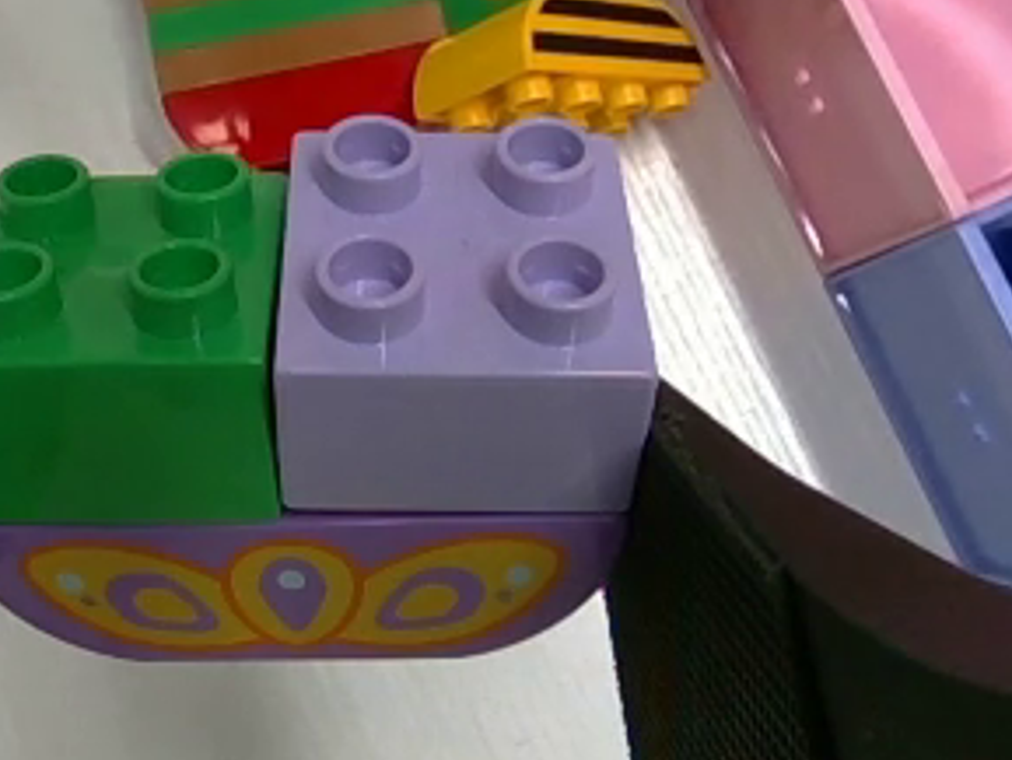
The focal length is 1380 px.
Toward the lilac brick at pixel (467, 365): must the green brick at pixel (92, 341) shift left or right in the frame?
Answer:
right
Given a 70 mm finger opening, is the lilac brick at pixel (467, 365) narrow enough? Return a boolean.
Answer:
true
